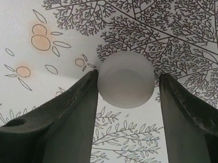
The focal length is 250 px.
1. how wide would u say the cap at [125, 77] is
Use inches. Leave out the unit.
1.2
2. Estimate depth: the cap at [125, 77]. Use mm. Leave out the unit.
134
